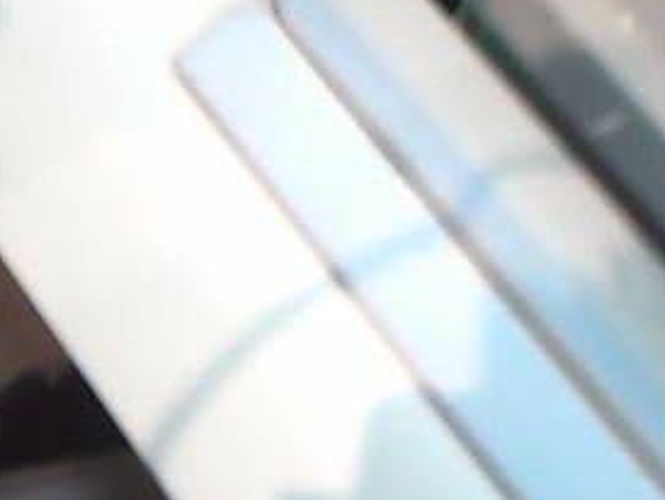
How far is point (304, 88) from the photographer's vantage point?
0.20 metres

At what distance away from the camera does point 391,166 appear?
0.653ft

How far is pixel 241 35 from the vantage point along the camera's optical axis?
0.21 m

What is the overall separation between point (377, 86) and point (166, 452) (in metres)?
0.08

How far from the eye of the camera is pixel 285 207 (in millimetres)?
203

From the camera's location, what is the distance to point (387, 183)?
19.8 cm

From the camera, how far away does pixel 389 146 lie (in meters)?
0.20

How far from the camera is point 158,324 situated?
211 millimetres

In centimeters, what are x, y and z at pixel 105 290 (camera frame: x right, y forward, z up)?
(-4.3, 21.4, -0.8)

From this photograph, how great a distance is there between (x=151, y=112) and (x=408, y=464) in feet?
0.27

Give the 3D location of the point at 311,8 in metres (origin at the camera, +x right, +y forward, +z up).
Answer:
(-0.004, 0.205, 0.045)

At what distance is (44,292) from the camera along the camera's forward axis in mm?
218

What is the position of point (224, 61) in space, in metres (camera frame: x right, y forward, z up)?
(-0.020, 0.208, 0.035)

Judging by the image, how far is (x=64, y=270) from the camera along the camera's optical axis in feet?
0.71
